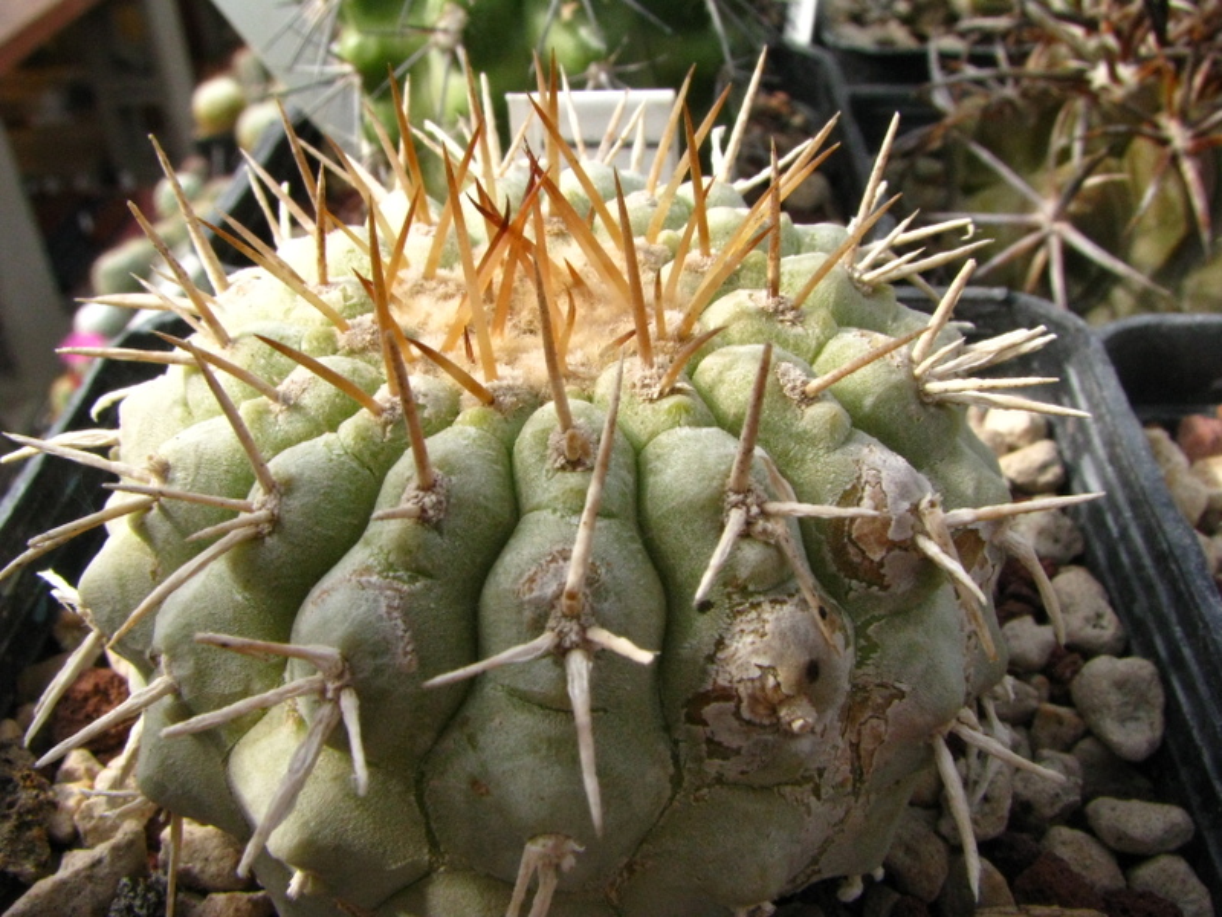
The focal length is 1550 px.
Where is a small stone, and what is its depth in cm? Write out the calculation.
Pixel: (1121, 703)
Opposite edges: (1095, 657), (1149, 755)
Span in pixels = sqrt((1149 - 1095)^2 + (755 - 657)^2) = 112 px
Real span ≈ 1.0 cm
Distance from the camera = focal length * real span / span in pixels = 1550 * 1.0 / 112 = 13.8 cm
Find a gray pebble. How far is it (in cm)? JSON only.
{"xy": [1138, 826], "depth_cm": 13.4}
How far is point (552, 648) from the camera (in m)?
0.100
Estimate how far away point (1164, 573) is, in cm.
14.6
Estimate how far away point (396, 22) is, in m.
0.185
